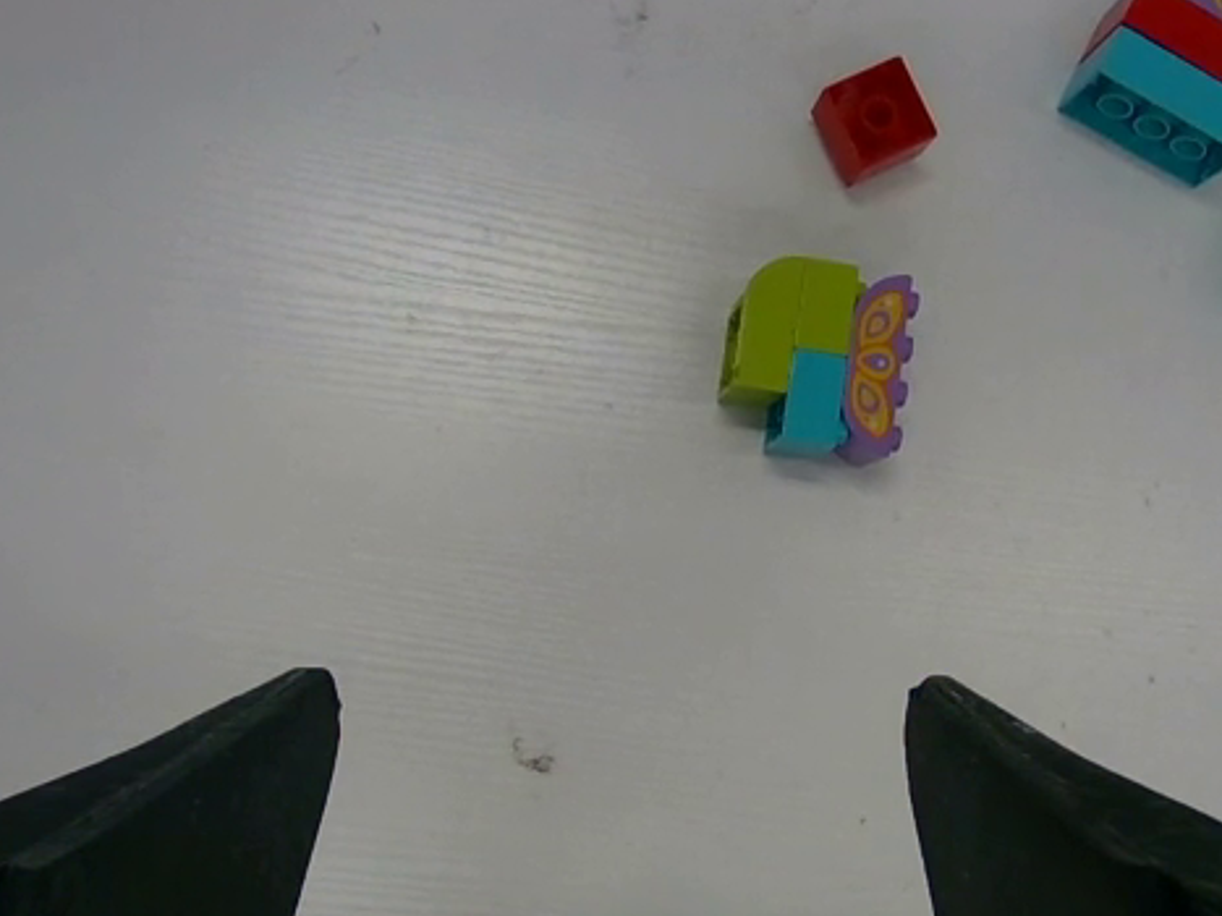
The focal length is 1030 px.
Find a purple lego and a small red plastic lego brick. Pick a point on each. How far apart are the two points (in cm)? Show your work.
Purple lego: at (875, 391), depth ≈ 34.5 cm
Small red plastic lego brick: at (875, 124), depth ≈ 36.0 cm
Difference across the image ≈ 9.8 cm
Depth difference = 36.0 - 34.5 = 1.5 cm
Total distance = √(difference across the image² + depth difference²) = √(9.8² + 1.5²) = 9.9 cm
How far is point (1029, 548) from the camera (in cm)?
38.2
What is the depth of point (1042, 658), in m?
0.38
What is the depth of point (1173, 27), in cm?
35.8
